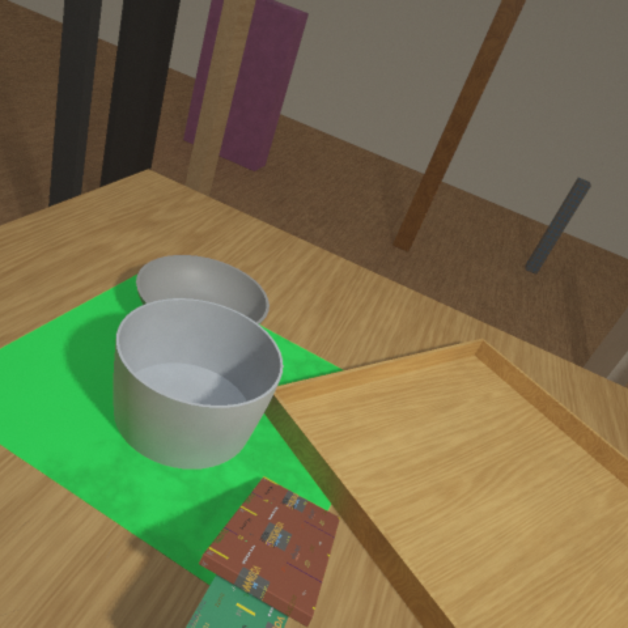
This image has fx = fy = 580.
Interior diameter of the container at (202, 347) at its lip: 12 cm
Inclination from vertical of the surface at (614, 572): 90 deg
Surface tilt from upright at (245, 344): 5 deg
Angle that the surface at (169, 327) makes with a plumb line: 5 deg
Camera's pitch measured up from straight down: 59 deg
